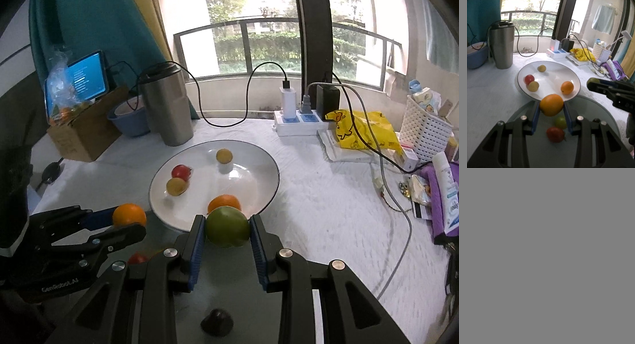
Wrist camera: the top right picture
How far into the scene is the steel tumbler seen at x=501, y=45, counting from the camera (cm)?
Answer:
Somewhere near 18.9 centimeters.
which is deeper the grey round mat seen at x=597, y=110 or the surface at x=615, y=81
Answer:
The grey round mat seen at x=597, y=110 is the more distant one.
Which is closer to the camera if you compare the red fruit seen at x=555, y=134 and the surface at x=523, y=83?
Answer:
Looks like the red fruit seen at x=555, y=134.
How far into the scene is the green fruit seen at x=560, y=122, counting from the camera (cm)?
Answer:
It's 13.7 centimeters away.
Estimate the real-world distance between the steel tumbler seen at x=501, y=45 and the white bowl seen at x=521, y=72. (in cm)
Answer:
Looks like 11.2 centimeters.
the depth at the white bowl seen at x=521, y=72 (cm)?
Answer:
The depth is 21.3 centimeters.
